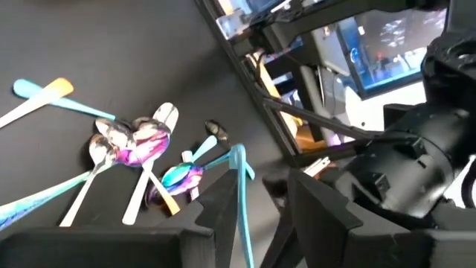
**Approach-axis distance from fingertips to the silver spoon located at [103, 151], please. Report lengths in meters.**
0.155 meters

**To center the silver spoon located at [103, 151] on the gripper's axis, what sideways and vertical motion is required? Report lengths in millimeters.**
168 millimeters left, 54 millimeters down

